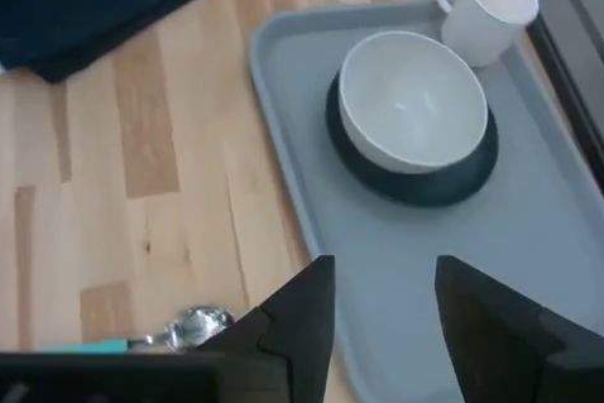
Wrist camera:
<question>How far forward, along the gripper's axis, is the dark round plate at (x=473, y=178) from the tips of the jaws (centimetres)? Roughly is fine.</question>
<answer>33</answer>
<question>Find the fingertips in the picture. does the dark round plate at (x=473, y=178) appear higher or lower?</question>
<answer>higher</answer>
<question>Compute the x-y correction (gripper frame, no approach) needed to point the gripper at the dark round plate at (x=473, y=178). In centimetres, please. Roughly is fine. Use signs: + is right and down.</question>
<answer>[12, 8]</answer>
